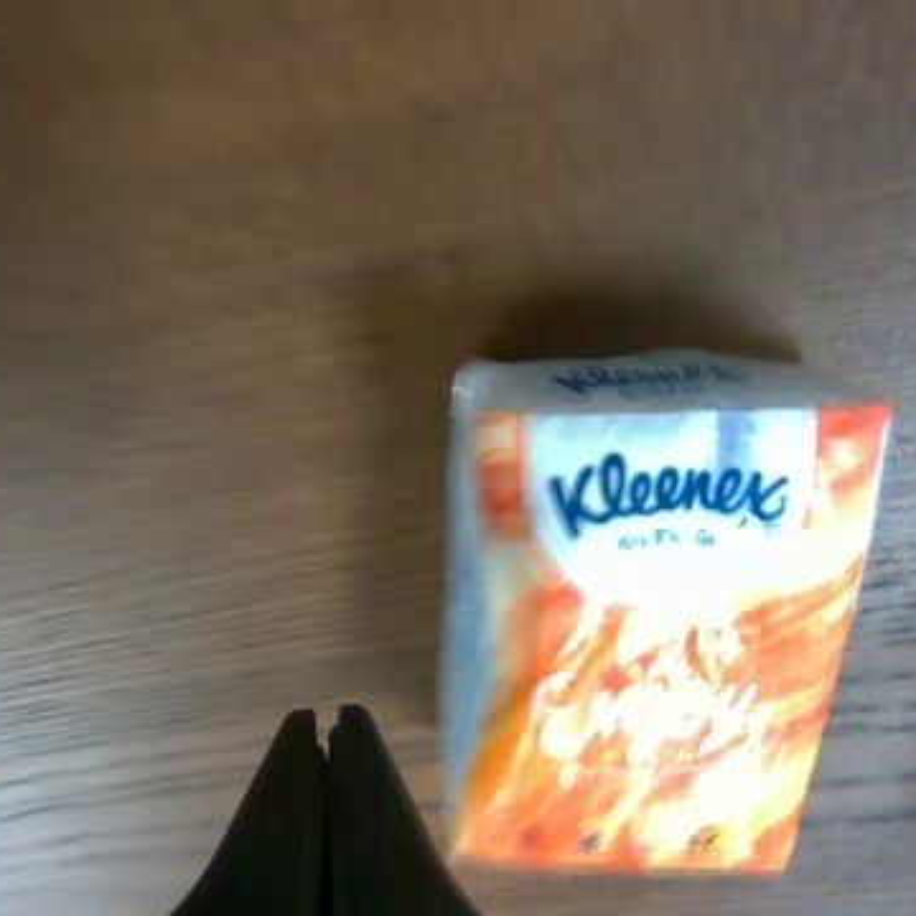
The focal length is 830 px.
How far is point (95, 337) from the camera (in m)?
0.146
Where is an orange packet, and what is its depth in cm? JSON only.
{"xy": [670, 471], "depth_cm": 10.7}
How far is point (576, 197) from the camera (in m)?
0.128
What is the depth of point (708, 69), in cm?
12.0
